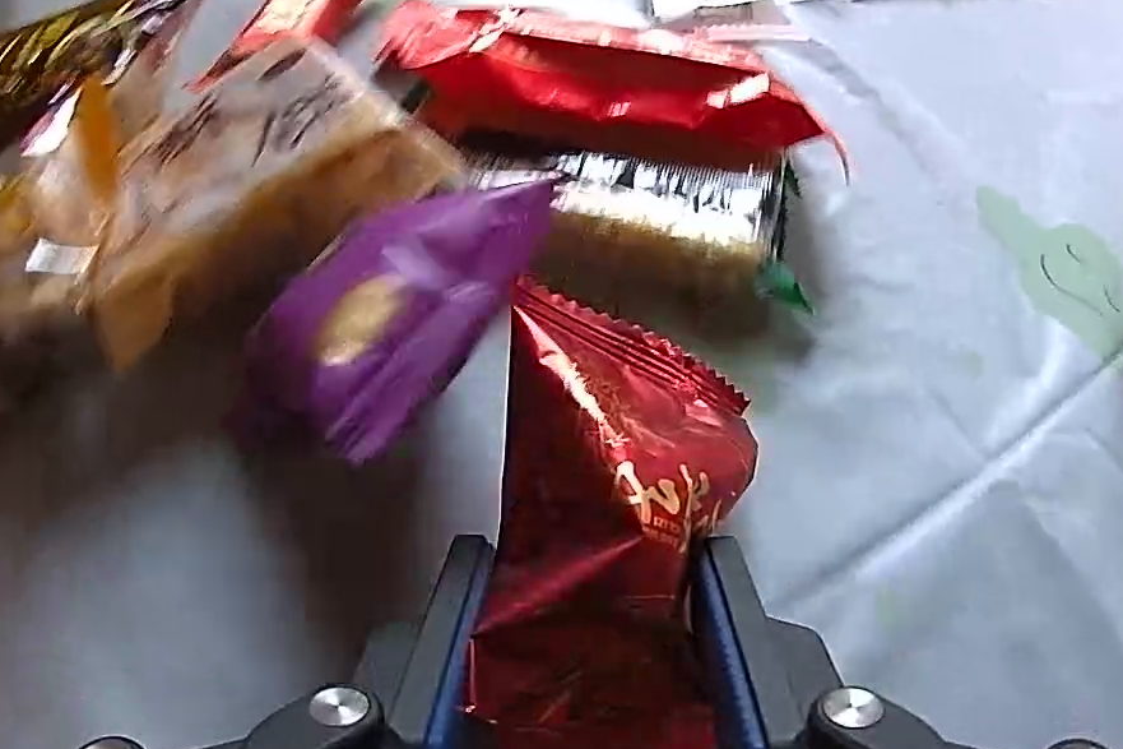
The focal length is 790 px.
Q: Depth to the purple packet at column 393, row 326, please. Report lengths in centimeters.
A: 11.9 cm or so.
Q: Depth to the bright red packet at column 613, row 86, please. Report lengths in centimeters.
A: 17.3 cm or so.
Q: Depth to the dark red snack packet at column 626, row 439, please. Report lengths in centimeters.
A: 10.9 cm or so.
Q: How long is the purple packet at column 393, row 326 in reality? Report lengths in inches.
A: Looks like 1.9 in.
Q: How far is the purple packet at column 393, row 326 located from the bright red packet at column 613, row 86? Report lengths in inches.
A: 3.4 in or so.
